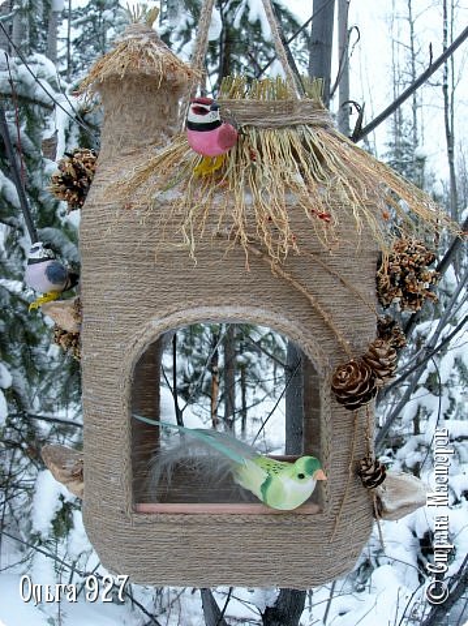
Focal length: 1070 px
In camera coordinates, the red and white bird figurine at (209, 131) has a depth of 57 cm.
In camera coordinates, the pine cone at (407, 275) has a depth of 63 cm.
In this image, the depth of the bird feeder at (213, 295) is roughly 59 cm.
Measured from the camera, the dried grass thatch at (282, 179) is 59 cm away.
